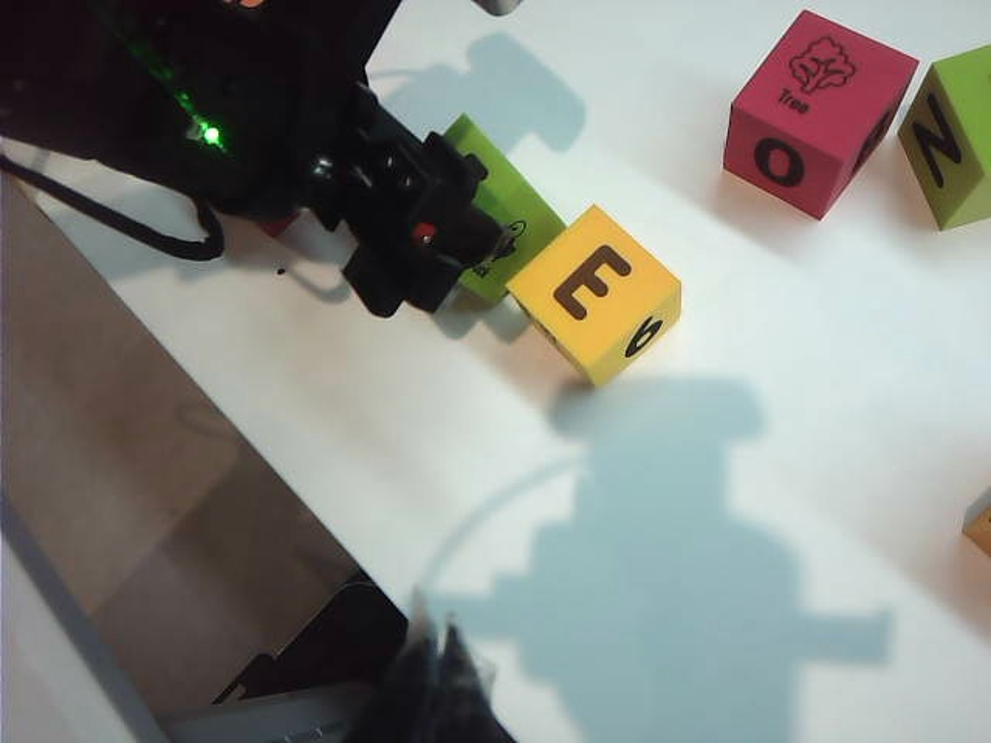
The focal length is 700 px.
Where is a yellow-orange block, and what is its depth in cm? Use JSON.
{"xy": [600, 294], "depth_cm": 27.8}
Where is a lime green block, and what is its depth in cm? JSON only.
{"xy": [945, 135], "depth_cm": 27.6}
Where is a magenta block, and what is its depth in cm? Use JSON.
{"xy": [816, 107], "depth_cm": 27.5}
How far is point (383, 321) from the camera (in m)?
0.353
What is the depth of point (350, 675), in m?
0.940
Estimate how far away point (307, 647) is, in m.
0.967
